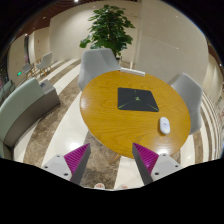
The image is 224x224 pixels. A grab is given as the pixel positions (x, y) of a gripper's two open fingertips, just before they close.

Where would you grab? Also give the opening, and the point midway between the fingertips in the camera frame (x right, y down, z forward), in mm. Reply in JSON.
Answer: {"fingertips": [[156, 124], [170, 128]], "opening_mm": 89, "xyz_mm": [266, 77, 390]}

